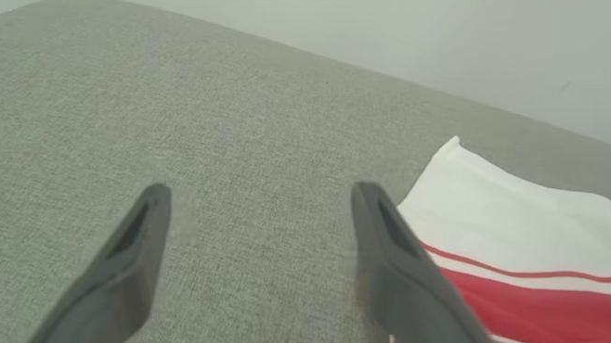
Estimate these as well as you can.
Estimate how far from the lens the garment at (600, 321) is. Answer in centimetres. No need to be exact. The garment at (600, 321) sits about 22 cm away.
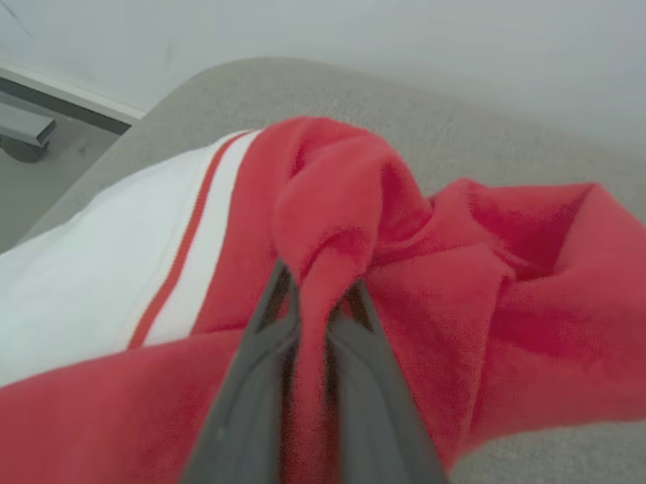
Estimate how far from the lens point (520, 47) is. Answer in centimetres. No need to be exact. Point (520, 47) sits about 36 cm away.
